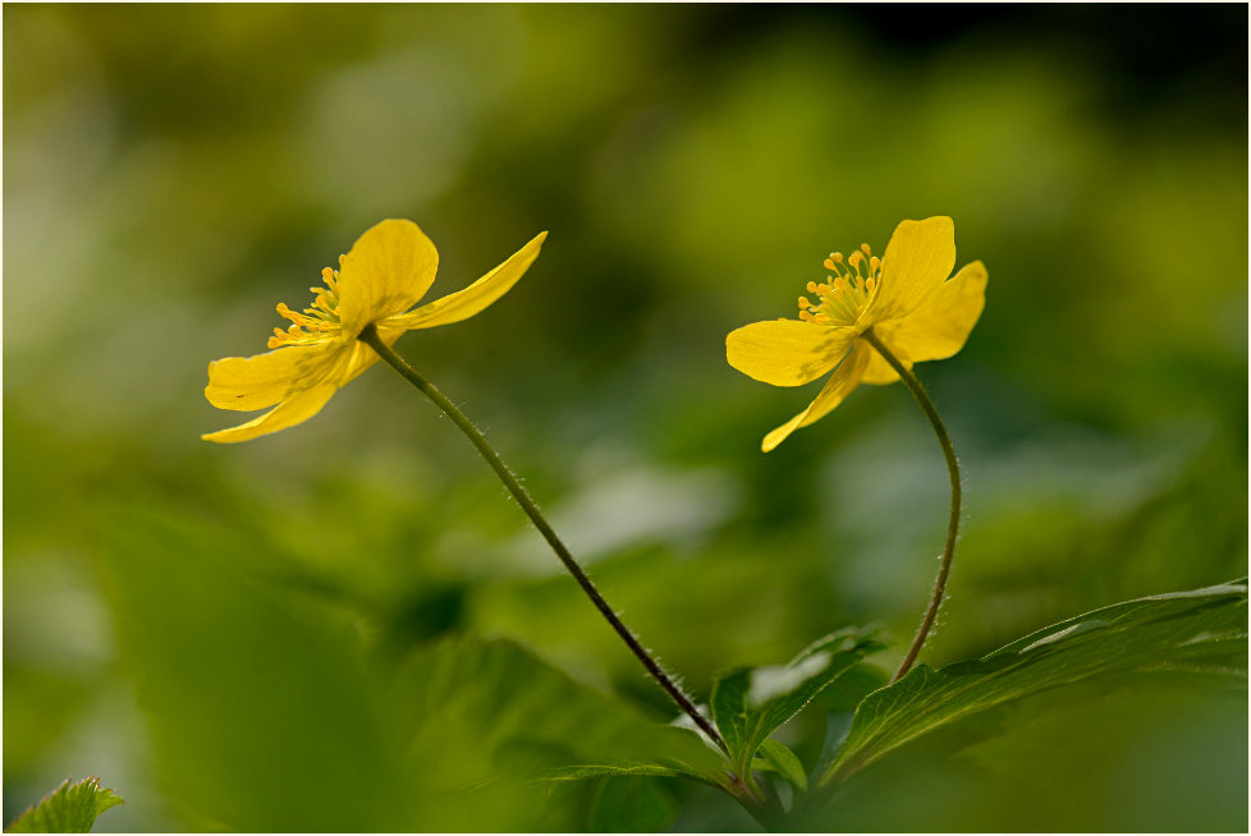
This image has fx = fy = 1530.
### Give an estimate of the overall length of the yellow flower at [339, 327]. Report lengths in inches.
About 1.0 in, I think.

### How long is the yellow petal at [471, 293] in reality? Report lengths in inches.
Approximately 0.5 in.

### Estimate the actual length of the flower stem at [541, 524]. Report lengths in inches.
It measures roughly 1.2 in.

